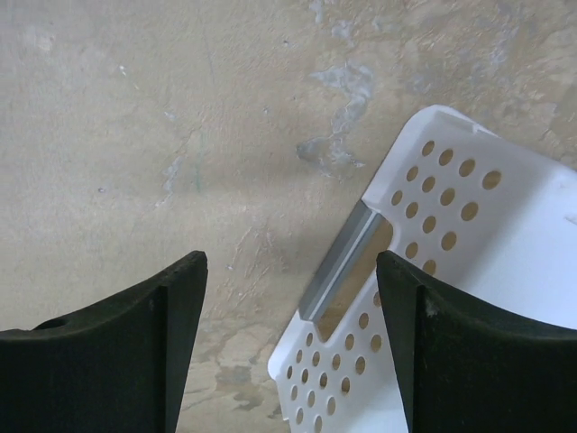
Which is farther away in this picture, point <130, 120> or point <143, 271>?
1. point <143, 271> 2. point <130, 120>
1
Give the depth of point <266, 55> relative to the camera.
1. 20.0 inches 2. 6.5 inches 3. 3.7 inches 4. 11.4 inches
2
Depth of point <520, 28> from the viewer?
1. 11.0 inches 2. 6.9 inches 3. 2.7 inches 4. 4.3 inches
2
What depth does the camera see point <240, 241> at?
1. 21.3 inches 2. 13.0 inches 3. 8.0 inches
3
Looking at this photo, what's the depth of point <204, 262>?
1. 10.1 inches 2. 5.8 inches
2
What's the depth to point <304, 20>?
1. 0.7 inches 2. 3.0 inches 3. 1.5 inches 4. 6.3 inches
4
